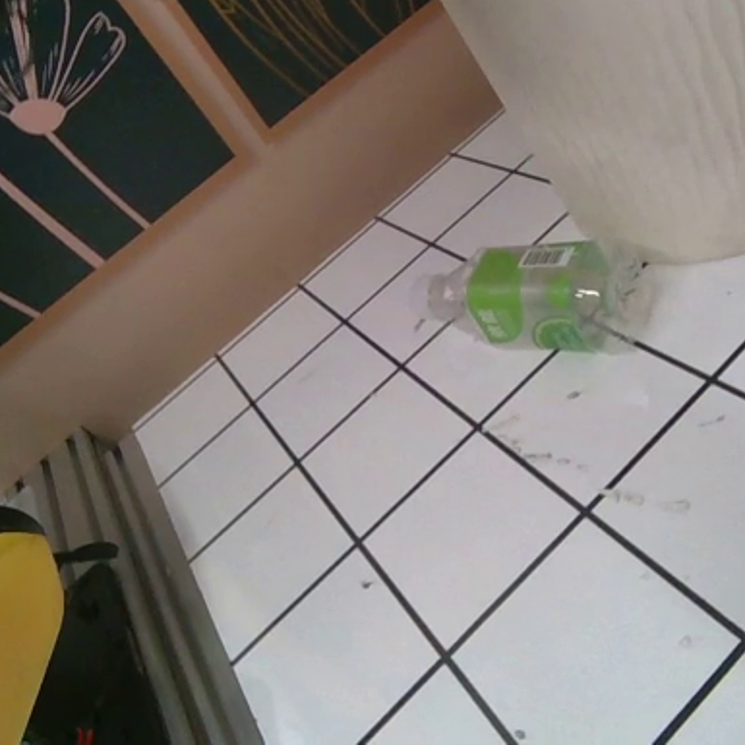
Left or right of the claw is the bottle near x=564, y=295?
Right, as far as I can tell.
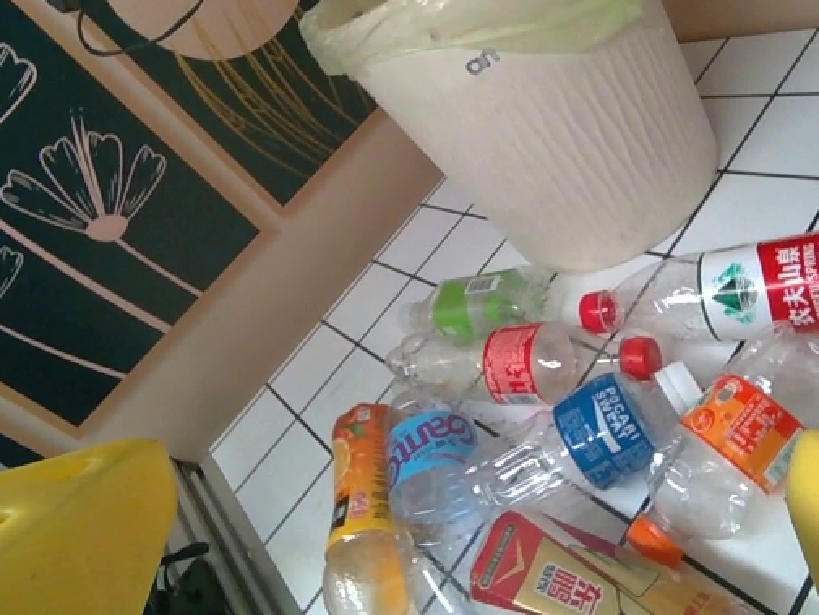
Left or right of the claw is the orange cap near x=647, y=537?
Right, as far as I can tell.
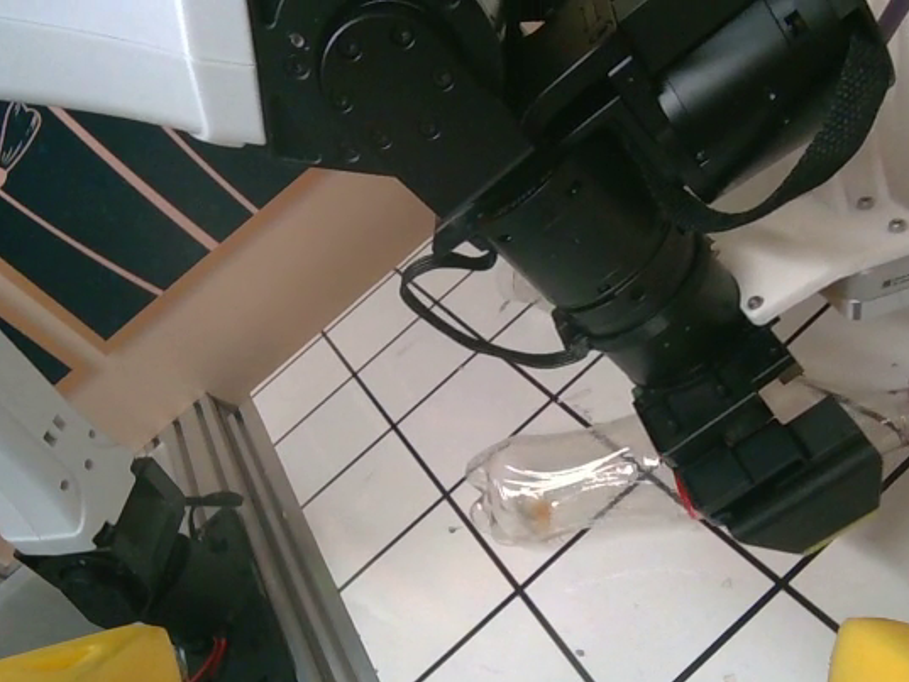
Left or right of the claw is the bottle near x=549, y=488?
Right, as far as I can tell.
